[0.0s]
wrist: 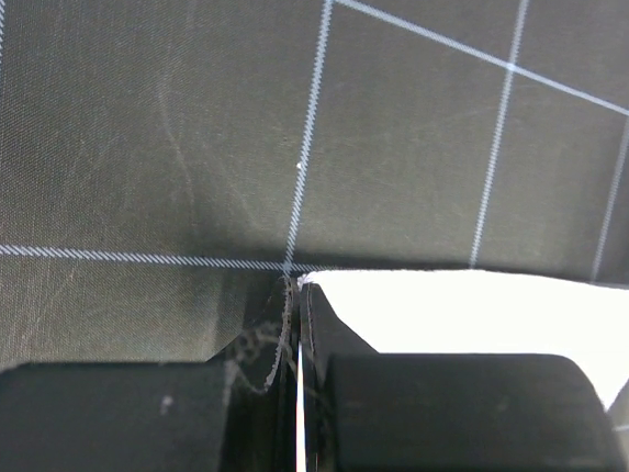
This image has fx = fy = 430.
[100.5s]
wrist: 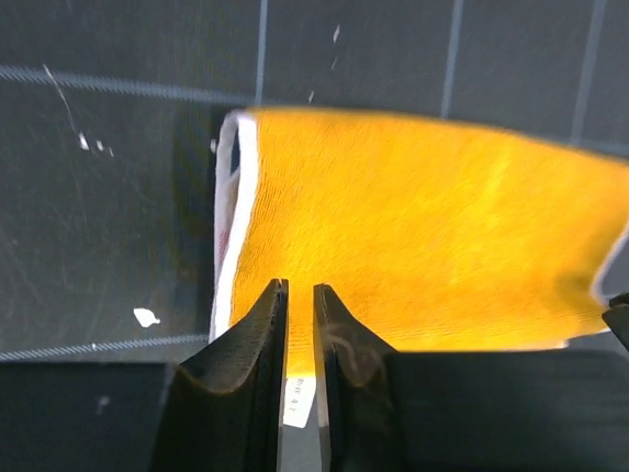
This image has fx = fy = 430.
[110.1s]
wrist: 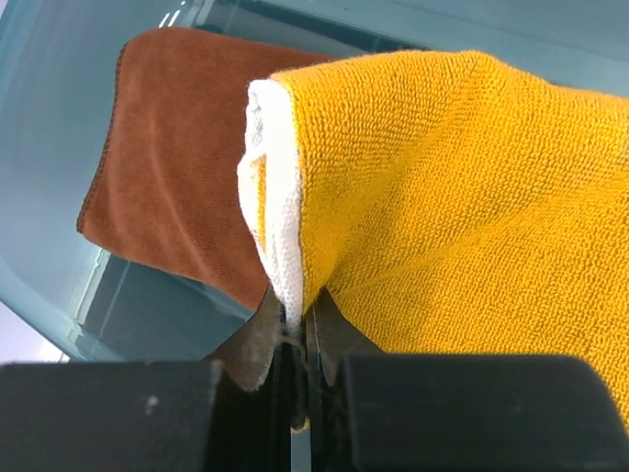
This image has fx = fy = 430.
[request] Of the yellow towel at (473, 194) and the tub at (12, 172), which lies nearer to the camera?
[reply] the yellow towel
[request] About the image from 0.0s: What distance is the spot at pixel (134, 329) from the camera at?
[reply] 6.1 in
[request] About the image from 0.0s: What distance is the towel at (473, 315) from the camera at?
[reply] 8.8 in
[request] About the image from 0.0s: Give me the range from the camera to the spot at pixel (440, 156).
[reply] 8.1 in
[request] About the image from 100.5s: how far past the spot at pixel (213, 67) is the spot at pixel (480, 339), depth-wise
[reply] 2.4 in
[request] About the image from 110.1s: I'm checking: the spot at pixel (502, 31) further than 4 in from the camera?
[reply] yep
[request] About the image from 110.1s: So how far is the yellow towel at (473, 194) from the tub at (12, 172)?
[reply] 10.8 in
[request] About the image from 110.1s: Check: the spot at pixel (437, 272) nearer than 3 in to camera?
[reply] nope
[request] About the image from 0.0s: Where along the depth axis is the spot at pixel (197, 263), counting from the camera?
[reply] 6.4 in
